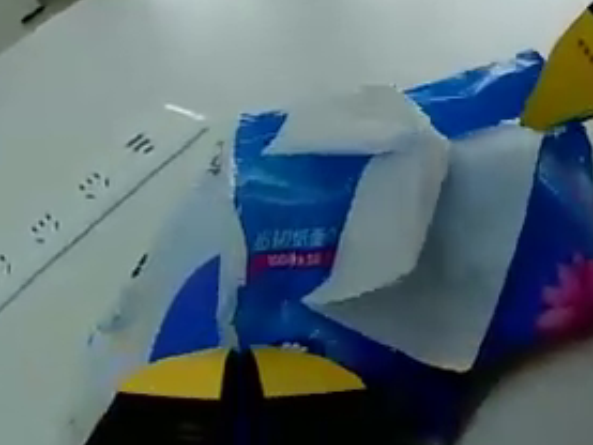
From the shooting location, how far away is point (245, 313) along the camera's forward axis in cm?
11.8

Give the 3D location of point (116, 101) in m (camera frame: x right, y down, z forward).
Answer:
(-0.153, -0.100, 0.354)

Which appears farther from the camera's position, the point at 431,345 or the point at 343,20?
the point at 343,20

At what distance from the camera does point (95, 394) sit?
17.0 cm

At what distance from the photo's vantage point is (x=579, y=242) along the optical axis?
12.7cm

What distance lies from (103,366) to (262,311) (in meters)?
0.102

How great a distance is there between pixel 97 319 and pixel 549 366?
0.194 meters

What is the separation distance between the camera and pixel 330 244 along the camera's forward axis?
115 mm

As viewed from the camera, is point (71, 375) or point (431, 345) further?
point (71, 375)

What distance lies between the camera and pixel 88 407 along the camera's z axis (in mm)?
169

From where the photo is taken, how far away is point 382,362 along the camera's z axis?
0.112 m

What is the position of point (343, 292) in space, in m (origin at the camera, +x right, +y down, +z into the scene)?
(0.012, 0.017, 0.111)

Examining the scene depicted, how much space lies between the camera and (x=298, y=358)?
0.347ft

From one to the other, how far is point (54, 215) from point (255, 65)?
0.184 m

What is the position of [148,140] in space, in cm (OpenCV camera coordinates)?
(-10.2, -5.5, 29.8)

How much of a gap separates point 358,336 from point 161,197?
0.173 metres

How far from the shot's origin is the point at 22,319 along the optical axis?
21.5 cm

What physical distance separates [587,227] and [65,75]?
19.91 inches

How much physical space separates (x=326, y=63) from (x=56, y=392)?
0.857 feet

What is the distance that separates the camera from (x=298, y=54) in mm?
320

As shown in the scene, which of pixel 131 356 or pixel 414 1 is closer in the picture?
pixel 131 356

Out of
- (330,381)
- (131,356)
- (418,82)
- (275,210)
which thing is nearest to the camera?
(330,381)

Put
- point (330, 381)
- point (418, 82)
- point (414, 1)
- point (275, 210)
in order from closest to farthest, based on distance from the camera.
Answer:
point (330, 381), point (275, 210), point (418, 82), point (414, 1)
